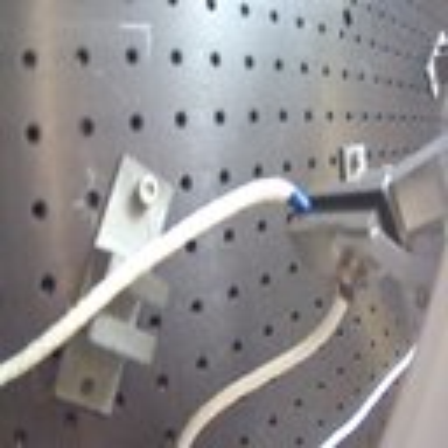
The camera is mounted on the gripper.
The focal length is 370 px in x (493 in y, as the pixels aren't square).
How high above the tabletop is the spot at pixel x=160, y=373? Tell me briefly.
Its height is 0 millimeters.
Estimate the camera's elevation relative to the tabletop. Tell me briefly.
The camera is at 164 millimeters.
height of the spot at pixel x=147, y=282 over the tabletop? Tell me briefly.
Its height is 28 millimeters.
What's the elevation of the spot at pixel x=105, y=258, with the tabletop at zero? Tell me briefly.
It's 23 millimeters up.
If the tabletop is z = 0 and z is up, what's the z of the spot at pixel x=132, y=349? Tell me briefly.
It's 28 millimeters up.
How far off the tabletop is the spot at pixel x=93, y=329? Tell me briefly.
It's 28 millimeters up.
